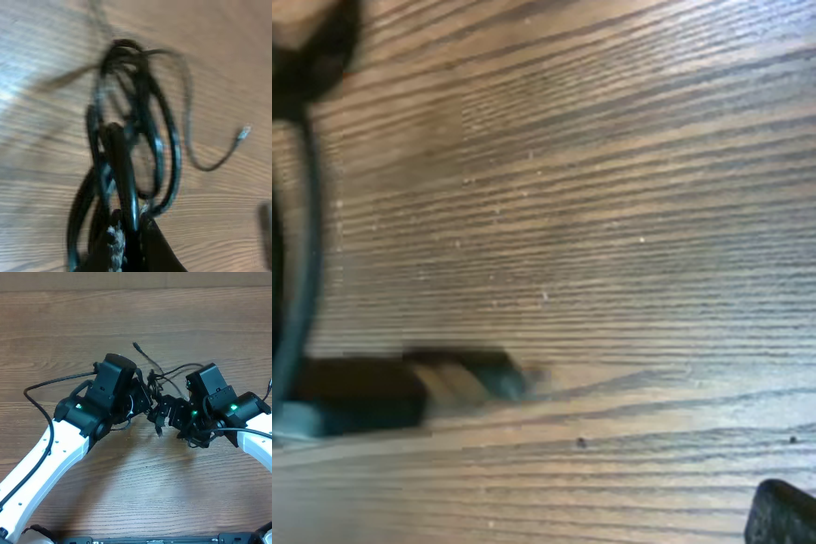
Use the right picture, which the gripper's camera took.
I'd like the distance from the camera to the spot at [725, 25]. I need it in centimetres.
Approximately 16.9 cm.
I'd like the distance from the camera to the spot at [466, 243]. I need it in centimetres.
Approximately 22.8 cm.
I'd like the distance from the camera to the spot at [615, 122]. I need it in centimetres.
Approximately 18.9 cm.
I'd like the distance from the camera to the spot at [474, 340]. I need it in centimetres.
Approximately 24.4 cm.
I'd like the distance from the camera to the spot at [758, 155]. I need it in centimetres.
Approximately 17.6 cm.
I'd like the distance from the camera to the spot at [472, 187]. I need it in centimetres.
Approximately 21.8 cm.
